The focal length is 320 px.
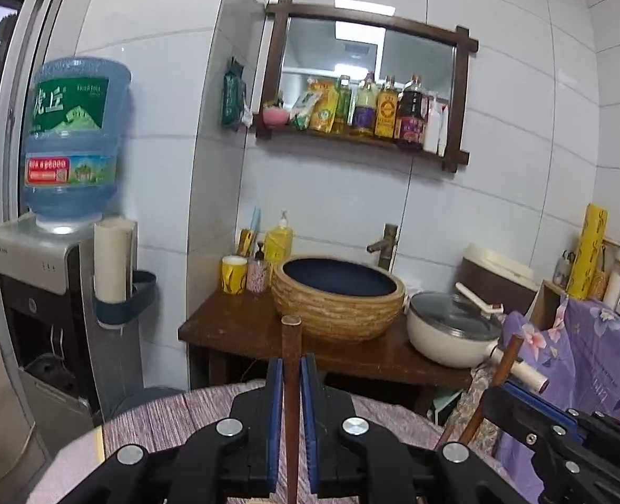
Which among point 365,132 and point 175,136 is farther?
point 365,132

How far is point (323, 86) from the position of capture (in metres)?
0.961

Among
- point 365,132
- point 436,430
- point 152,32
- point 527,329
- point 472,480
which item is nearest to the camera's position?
point 472,480

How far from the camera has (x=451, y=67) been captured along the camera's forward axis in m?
0.966

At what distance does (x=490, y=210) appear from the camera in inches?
42.26

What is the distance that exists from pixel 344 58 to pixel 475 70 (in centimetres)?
49.3

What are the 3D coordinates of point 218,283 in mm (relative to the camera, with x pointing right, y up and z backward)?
(-305, -103, -1049)

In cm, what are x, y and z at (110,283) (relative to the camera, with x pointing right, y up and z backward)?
(-41.8, -5.8, -58.4)

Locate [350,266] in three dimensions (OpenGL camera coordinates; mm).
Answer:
(134, -47, -1059)

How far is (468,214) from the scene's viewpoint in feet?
3.564

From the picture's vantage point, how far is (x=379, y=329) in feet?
2.640

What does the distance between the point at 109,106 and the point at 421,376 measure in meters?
0.985

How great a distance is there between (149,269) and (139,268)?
0.108 feet

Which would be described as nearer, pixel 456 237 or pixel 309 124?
pixel 309 124

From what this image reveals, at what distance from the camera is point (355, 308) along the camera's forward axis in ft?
2.453

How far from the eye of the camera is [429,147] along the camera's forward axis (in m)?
0.969

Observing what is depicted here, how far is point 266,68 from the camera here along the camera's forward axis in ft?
3.283

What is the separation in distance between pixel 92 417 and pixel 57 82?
0.808m

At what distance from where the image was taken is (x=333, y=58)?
1.001 metres

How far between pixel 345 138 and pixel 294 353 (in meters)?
0.958

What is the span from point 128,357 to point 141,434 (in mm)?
471

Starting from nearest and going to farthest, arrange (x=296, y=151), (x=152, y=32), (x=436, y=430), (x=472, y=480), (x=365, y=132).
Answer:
(x=472, y=480), (x=436, y=430), (x=152, y=32), (x=365, y=132), (x=296, y=151)

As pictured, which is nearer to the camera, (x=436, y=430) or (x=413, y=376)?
(x=436, y=430)
